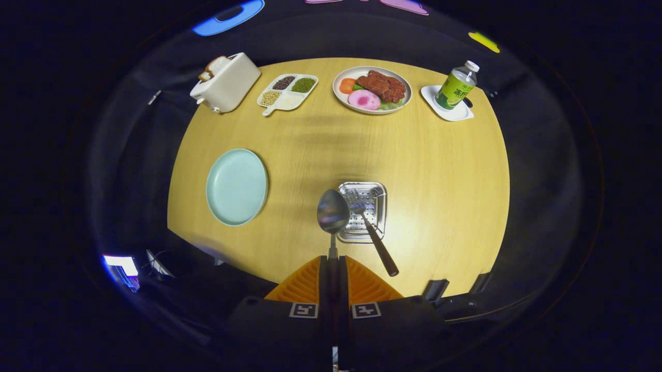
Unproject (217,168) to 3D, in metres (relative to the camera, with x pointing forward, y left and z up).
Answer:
(0.379, 0.320, 0.077)

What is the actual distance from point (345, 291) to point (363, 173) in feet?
0.929

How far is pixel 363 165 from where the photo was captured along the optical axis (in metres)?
0.341

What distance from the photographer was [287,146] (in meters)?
0.372

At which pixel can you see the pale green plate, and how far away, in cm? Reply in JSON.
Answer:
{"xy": [237, 186], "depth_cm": 37.8}

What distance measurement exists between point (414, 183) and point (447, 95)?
0.262m

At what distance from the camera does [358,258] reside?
12.58 inches

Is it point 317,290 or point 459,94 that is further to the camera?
point 459,94

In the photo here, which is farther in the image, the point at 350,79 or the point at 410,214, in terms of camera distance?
the point at 350,79

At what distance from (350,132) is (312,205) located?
202 millimetres

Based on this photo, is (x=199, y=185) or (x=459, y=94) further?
(x=199, y=185)

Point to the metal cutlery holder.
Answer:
(381,186)

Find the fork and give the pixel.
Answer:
(374,235)

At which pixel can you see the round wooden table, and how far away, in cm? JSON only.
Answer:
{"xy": [439, 170], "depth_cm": 31.4}

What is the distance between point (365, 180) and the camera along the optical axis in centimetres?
33.7

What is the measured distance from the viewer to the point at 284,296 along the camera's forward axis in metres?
0.076

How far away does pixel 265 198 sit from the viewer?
35.1 centimetres

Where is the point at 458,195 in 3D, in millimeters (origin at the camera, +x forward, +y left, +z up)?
(300, -269, -7)

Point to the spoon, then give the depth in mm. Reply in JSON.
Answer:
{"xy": [332, 212], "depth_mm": 162}

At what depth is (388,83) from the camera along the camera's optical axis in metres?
0.323

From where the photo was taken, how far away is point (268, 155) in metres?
0.378

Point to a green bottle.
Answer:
[457, 86]

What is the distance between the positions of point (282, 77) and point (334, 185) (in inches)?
17.36
